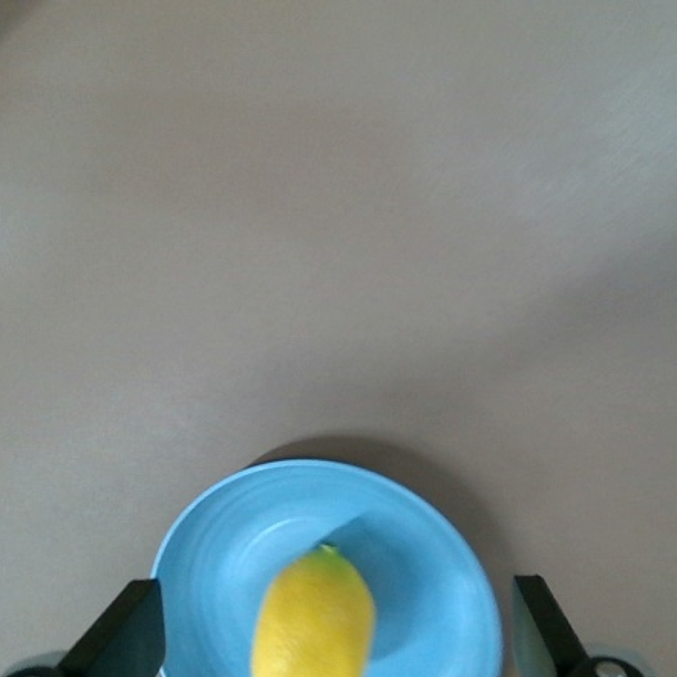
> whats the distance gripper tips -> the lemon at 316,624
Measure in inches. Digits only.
5.4
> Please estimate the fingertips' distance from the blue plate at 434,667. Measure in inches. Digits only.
7.7
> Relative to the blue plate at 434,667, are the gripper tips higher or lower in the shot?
higher
